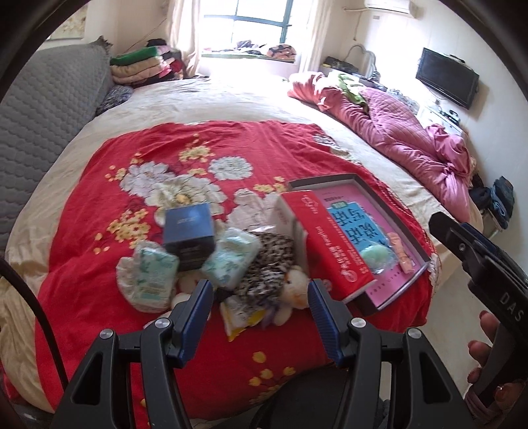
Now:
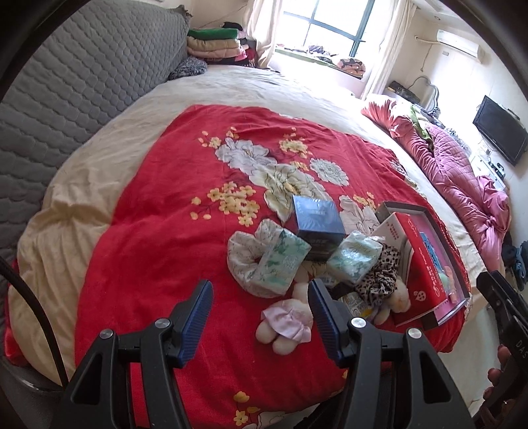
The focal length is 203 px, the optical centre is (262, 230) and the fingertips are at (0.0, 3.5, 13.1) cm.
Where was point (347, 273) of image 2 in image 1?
[216, 277]
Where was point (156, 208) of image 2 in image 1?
[74, 250]
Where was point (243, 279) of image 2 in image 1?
[130, 299]
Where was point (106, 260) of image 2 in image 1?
[44, 303]
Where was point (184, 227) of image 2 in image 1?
[90, 262]
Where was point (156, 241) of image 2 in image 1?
[72, 279]
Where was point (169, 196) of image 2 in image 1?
[82, 237]
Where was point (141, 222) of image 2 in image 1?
[63, 266]
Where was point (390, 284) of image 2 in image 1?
[271, 281]
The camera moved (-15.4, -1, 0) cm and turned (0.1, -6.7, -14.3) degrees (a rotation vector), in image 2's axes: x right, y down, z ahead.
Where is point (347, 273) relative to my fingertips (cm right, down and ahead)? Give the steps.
Match in image 1: (216, 277)
Lens distortion: too large to triangulate
Depth by eye ~ 24.8 cm
Right of the camera ~ 11.3 cm
Down from the camera ~ 5.6 cm
From the fingertips = (right, down, depth) - fingertips = (11.3, 5.6, 24.8) - (0.0, 3.5, 13.1) = (11.3, 2.1, 11.7) cm
Between the fingers? no
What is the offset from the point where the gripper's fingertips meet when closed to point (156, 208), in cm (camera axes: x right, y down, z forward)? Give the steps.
Match in image 1: (74, 250)
Lens distortion: too large to triangulate
Depth by eye ~ 30.6 cm
Right of the camera ~ -17.7 cm
Down from the camera ~ -3.8 cm
From the fingertips = (right, down, depth) - fingertips = (-17.7, -3.8, 30.6) - (0.0, 3.5, 13.1) = (-17.7, -7.3, 17.5) cm
Between the fingers? no
